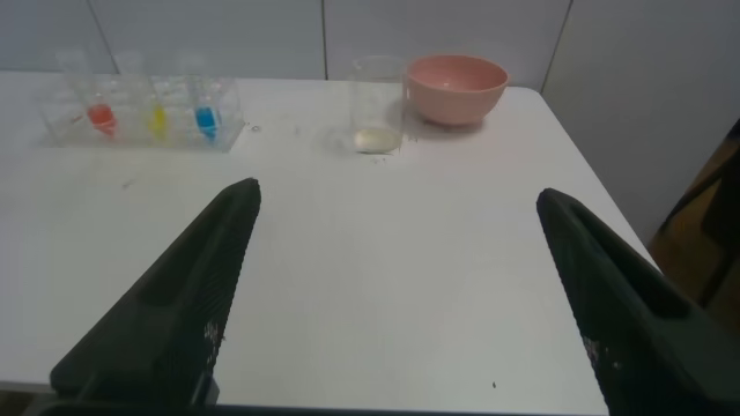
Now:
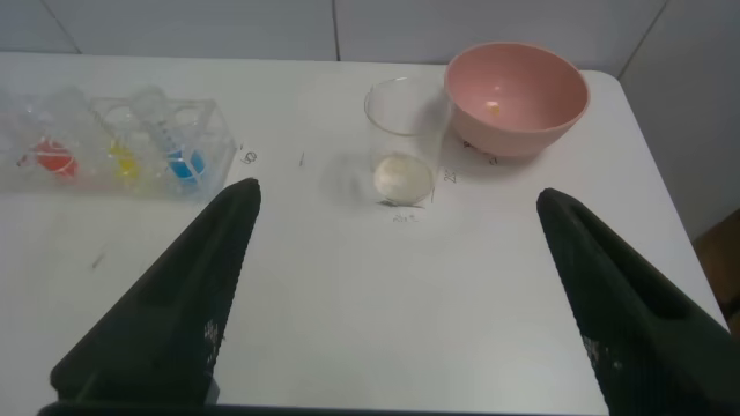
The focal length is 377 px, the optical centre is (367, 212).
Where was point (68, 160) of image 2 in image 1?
[113, 116]
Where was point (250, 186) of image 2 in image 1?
on the gripper
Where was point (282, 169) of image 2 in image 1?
[281, 134]
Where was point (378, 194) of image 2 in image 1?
[357, 147]
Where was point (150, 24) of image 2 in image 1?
[182, 48]
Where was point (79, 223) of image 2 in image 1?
[112, 164]
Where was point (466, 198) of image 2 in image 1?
[425, 150]
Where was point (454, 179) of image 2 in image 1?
[416, 140]
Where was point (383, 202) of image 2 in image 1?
[361, 152]
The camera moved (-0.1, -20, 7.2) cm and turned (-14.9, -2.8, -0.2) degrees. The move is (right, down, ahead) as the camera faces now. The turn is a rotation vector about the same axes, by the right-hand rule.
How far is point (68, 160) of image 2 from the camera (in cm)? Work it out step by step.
Same point in image 1: (113, 116)
Lens distortion: small
With the camera's turn undone = (113, 116) rotated by (14.9, 2.8, 0.2) degrees = (114, 6)
Shift in y = 6 − 160 = -154 px
Pixels from centre = 6 − 212 = -206 px
Depth = (focal length × move down − pixels from centre × move ahead) ÷ shift = (377 × (-20) − (-206) × 7.2) ÷ (-154) = (-7540 − (-1483.2)) ÷ (-154) = -6056.8 ÷ (-154) = 39.3 cm
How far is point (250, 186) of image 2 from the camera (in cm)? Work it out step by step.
Same point in image 1: it moves with the camera, so can't triangulate
Depth by eye ≈ 11.1 cm
